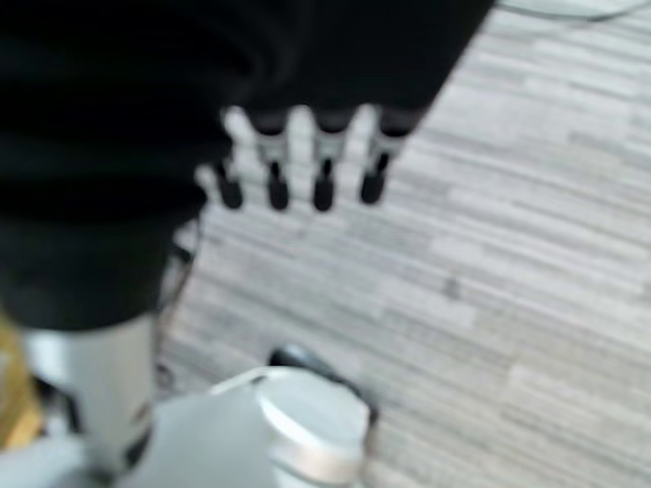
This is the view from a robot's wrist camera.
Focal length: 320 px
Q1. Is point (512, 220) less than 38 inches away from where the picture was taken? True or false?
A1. True.

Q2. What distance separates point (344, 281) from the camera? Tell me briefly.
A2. Somewhere near 23.3 inches.

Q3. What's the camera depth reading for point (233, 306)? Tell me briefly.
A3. Around 23.8 inches.

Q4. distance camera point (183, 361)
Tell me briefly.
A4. Roughly 23.1 inches from the viewpoint.

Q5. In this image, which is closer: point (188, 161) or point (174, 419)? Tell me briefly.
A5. point (188, 161)

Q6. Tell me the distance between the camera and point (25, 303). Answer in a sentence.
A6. That's 2.6 inches.

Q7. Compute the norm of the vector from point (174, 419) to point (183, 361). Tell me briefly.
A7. Somewhere around 15.2 inches.

